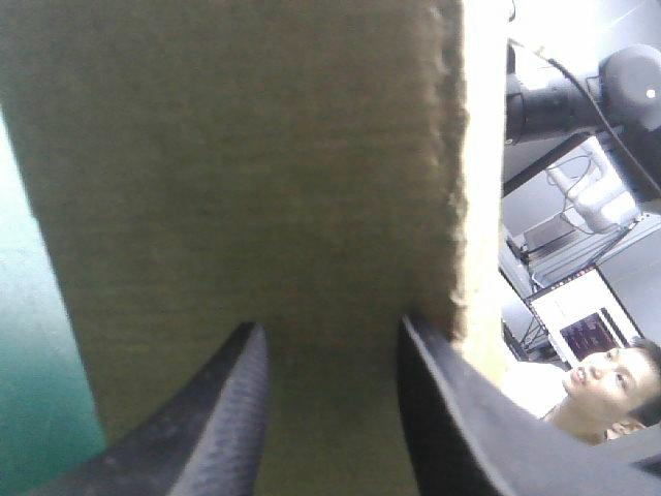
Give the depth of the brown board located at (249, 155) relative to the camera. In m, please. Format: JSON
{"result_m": 0.111}
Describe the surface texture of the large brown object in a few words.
Slightly rough, with faint horizontal bands
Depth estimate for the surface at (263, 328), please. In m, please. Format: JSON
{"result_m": 0.116}
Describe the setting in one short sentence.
It is an indoor workspace with robotic equipment and a screen in the background.
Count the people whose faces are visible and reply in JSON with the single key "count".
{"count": 1}
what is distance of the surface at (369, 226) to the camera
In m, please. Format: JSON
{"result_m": 0.112}
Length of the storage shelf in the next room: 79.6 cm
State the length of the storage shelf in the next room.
79.6 cm
